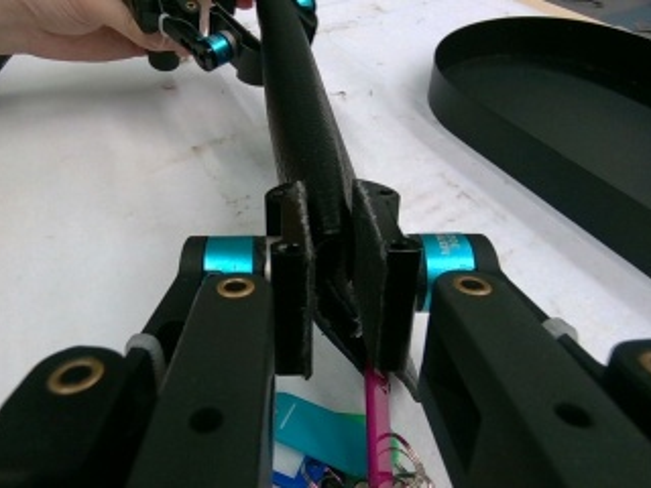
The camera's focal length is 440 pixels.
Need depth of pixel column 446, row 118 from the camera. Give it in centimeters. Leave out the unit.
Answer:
29.5
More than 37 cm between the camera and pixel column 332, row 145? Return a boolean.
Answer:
False
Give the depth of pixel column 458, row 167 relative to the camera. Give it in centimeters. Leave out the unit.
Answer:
27.0
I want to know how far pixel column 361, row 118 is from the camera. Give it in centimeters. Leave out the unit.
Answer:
30.8
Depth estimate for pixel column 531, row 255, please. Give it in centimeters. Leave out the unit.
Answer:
22.4
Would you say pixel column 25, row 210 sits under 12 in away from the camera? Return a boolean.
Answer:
True
